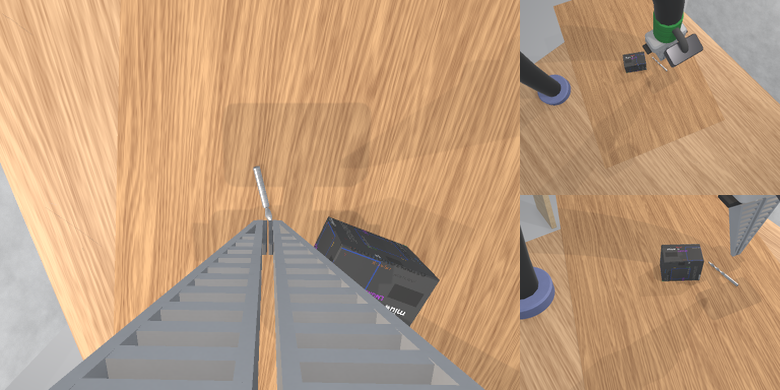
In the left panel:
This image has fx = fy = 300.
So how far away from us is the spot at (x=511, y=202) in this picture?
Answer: 20.5 cm.
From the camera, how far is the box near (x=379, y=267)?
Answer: It's about 17.2 cm away.
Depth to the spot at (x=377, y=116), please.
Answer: Somewhere near 19.3 cm.
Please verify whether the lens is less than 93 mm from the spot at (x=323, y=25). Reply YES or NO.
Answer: NO
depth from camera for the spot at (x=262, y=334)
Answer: Its depth is about 24.5 cm.
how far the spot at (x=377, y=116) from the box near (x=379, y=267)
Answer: Somewhere around 9.6 cm.
